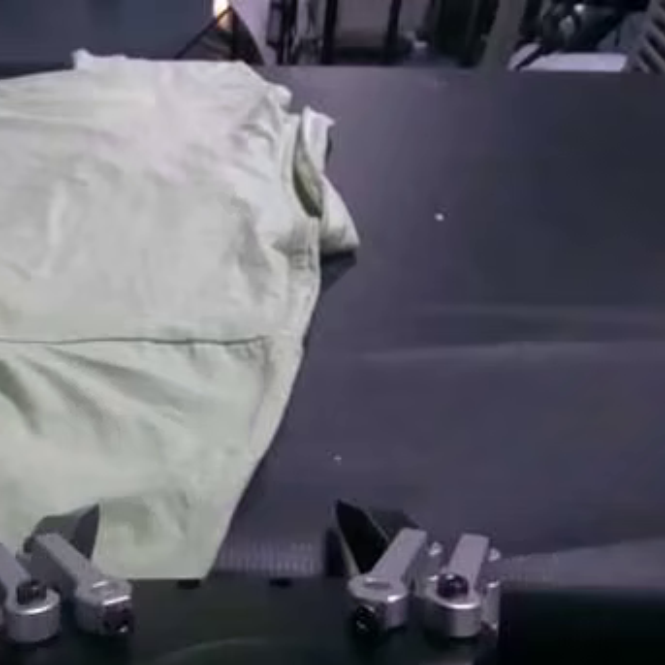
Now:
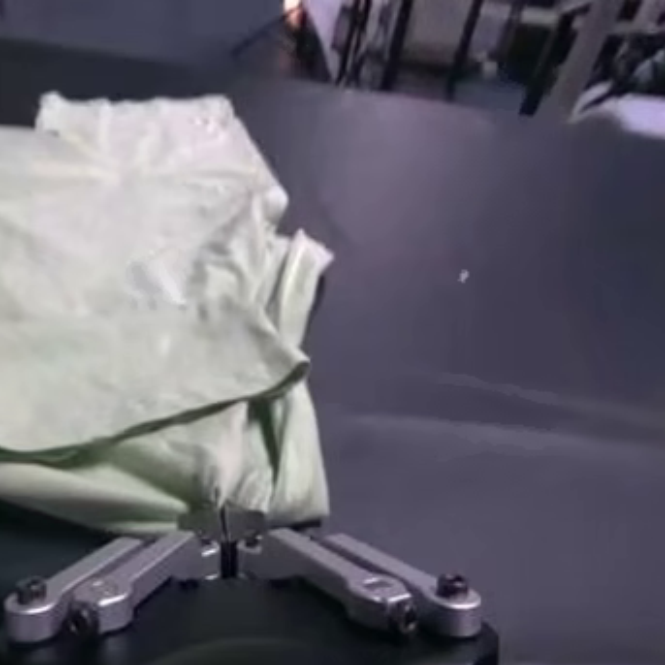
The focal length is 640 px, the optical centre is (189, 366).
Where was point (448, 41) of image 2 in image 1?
[377, 26]
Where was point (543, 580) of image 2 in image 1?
[578, 472]
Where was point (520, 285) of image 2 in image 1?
[499, 217]
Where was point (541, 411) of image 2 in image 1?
[544, 325]
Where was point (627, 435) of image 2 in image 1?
[628, 334]
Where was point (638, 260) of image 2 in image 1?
[605, 181]
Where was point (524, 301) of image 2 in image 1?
[506, 230]
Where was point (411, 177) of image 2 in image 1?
[376, 135]
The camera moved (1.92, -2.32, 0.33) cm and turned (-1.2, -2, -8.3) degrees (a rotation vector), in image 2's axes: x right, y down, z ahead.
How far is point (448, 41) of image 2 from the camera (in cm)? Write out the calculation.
Same point in image 1: (377, 26)
Lens distortion: small
Without the rotation = (377, 26) rotated by (1.2, 2, 8.3) degrees = (453, 38)
Disparity in x = 453 - 448 = 5 px, too small to triangulate
Depth: about 339.8 cm
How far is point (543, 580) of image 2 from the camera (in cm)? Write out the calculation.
Same point in image 1: (578, 472)
Lens distortion: small
Without the rotation = (578, 472) rotated by (1.2, 2, 8.3) degrees = (589, 518)
Disparity in y = 518 - 580 = -62 px
Pixels from centre = 518 - 366 = 152 px
Depth = (focal length * move down - pixels from centre * move ahead) / disparity = (640 * (-2.32) - 152 * 0.33) / (-62) = (-1484.8 - 50.16) / (-62) = -1534.96 / (-62) = 24.8 cm
